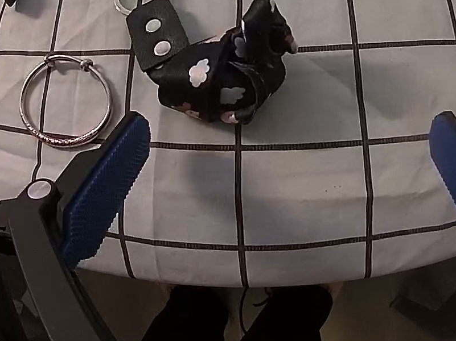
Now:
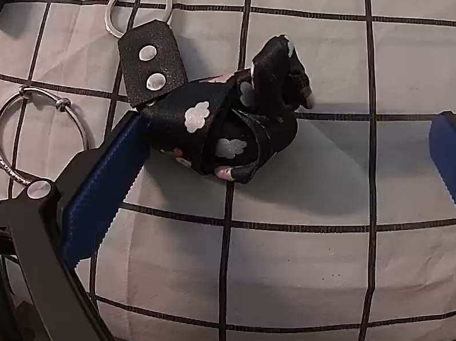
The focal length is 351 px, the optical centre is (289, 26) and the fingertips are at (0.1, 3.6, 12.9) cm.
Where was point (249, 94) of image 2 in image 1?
[242, 47]
